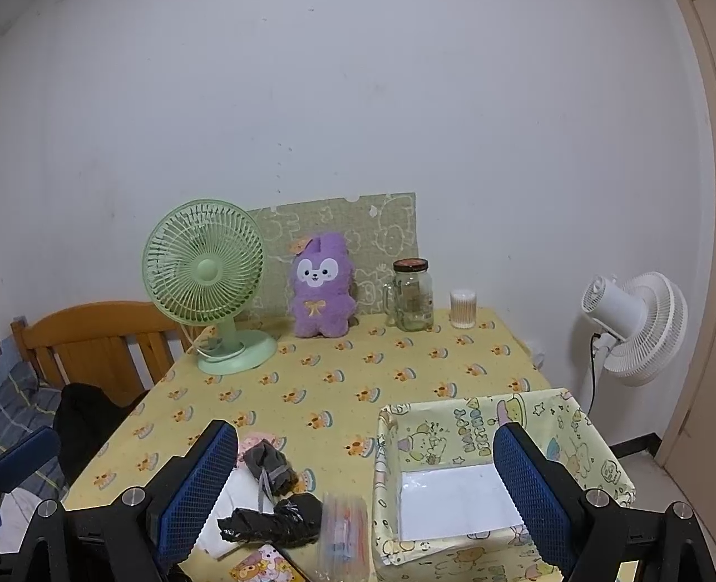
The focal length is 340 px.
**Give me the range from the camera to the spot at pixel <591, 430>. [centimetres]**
~23.2cm

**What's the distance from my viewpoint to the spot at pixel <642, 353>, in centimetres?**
~55.8cm

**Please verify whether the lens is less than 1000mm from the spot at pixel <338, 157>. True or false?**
true

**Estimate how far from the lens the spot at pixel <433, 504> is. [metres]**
~0.283m

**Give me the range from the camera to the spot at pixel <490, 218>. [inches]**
~29.8in

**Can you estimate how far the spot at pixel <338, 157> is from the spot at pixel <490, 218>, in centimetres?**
~37.5cm

